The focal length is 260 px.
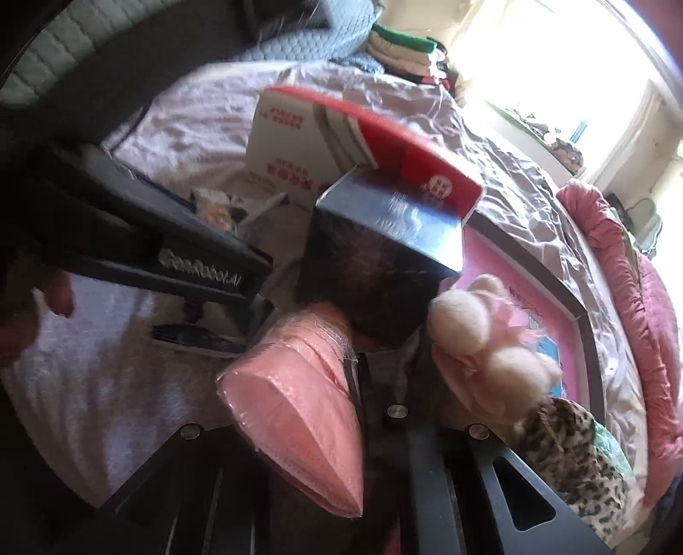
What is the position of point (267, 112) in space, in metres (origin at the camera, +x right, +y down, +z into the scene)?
(-0.042, -0.110, 0.130)

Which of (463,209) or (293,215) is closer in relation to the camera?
(463,209)

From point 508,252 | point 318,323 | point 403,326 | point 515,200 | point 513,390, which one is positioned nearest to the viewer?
point 513,390

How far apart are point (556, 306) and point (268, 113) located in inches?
12.31

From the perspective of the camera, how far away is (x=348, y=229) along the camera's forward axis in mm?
98

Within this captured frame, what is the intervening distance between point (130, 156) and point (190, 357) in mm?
195

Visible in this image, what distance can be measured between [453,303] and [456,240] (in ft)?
0.13

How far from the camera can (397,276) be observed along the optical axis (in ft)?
0.34

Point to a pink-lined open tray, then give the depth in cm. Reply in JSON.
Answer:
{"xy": [546, 308], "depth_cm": 20.6}

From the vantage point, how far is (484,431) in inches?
2.65

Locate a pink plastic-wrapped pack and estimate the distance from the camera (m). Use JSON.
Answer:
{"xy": [298, 410], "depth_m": 0.058}

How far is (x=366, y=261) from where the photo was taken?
0.10 m

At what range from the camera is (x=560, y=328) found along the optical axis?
20.0cm

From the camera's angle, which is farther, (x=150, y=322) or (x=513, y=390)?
(x=150, y=322)

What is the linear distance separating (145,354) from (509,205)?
485 millimetres

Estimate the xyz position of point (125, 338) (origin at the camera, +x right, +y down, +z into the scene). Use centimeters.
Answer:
(-9.6, 2.1, 9.0)

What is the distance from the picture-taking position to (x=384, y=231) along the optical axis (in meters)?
0.10

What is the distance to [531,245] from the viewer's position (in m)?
0.25

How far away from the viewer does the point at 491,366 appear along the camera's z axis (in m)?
0.07
